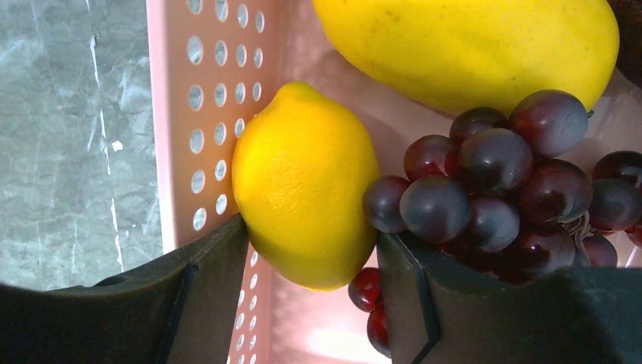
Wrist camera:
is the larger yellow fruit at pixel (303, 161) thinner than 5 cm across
no
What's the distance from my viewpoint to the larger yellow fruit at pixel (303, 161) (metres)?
Roughly 0.119 m.
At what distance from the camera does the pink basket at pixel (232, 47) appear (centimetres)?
Its depth is about 12.1 cm.
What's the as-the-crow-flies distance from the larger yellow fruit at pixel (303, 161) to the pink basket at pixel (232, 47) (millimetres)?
Best guess: 50 mm.
